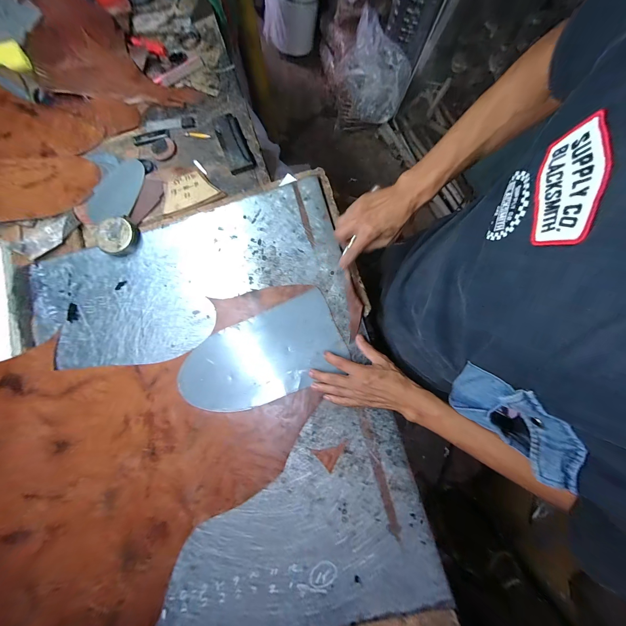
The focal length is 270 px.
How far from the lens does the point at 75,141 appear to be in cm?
61.7

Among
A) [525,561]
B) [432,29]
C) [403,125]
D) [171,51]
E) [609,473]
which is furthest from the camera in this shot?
[403,125]

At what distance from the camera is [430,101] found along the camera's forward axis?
1.400m

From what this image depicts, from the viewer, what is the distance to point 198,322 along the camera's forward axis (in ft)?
1.695

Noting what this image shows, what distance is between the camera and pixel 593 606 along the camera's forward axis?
83.3cm

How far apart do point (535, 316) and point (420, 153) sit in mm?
1644

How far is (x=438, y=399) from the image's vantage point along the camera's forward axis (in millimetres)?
396

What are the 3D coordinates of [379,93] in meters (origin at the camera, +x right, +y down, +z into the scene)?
(0.328, -1.078, 1.310)

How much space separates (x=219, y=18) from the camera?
70.8 cm

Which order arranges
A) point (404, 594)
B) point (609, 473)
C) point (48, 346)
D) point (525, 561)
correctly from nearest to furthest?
point (609, 473)
point (404, 594)
point (48, 346)
point (525, 561)

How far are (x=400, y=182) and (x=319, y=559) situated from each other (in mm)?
614

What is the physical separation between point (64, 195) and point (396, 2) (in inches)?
61.76

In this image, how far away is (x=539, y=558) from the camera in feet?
3.142

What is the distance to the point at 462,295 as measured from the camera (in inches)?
11.72

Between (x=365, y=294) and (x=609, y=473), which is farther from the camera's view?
(x=365, y=294)

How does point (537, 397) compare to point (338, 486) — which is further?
point (338, 486)

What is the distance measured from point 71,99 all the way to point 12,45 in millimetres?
219

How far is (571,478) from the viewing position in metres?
0.199

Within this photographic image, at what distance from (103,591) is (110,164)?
32.35 inches

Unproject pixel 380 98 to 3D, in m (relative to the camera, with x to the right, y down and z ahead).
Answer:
(0.334, -1.061, 1.317)

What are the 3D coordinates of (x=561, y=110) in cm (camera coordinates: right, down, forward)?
(18.2, -14.9, 19.6)

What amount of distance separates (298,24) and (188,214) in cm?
177.4

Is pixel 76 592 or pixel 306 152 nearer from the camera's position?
pixel 76 592
